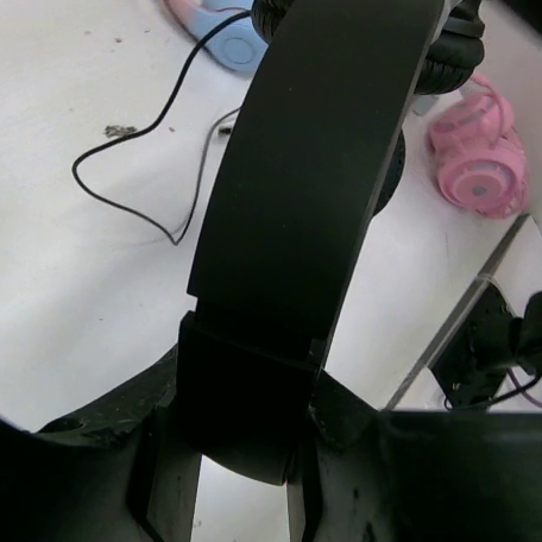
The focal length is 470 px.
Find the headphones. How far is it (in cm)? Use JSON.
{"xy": [479, 155], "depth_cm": 57.5}
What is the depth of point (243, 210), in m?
0.069
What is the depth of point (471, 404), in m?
0.593
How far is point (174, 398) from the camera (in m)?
0.092
